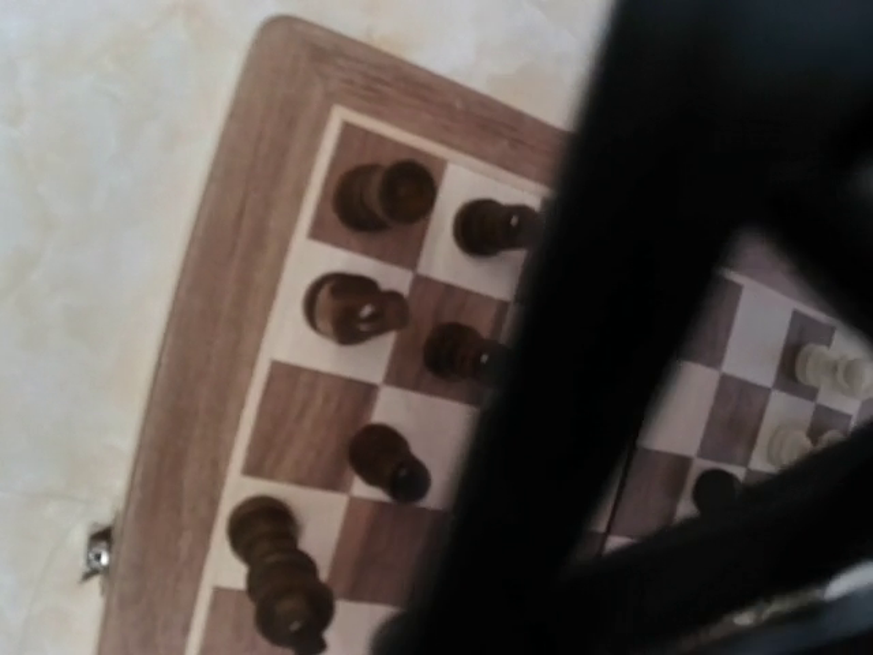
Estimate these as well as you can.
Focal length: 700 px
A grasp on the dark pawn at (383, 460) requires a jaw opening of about 0.013 m.
